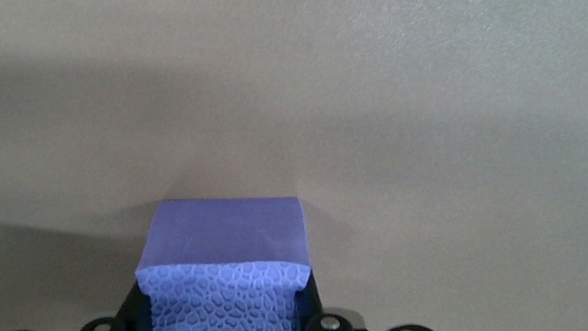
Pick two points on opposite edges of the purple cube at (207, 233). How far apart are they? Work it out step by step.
Actual size ≈ 5.8 cm
Edge pixels: (148, 235), (305, 231)
Size in the image = √((305 - 148)² + (235 - 231)²) = 157 px
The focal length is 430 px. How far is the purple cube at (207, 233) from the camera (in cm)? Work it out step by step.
Distance = focal length · actual size / size in the image = 430 · 5.8 / 157 = 15.9 cm
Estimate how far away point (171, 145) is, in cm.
18.5
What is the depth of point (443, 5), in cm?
17.7
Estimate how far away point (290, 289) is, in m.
0.14
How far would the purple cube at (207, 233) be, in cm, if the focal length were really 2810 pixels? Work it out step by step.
Distance = focal length · actual size / size in the image = 2810 · 5.8 / 157 = 103.8 cm
